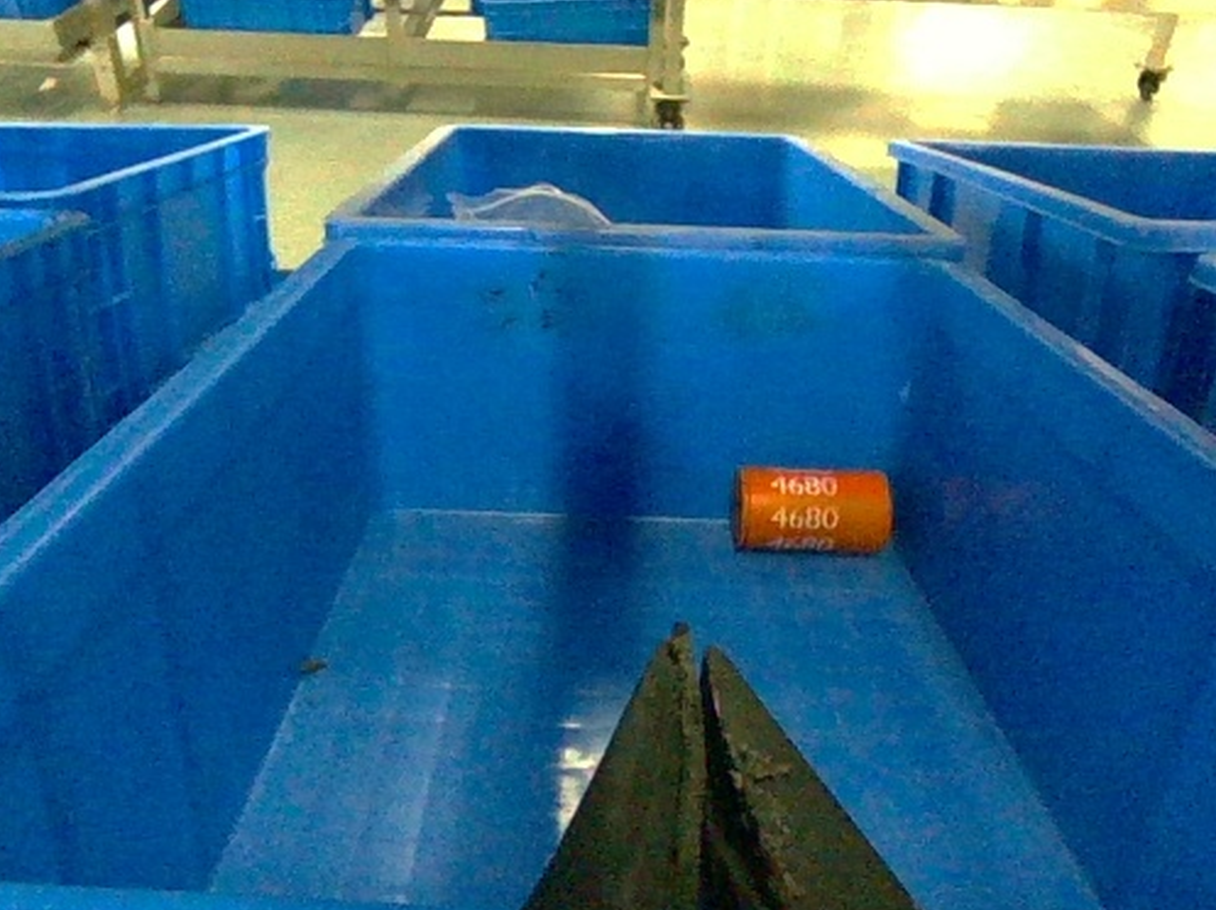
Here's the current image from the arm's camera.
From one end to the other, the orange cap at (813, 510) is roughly 0.083 metres.
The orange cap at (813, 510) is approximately 0.043 metres in width.
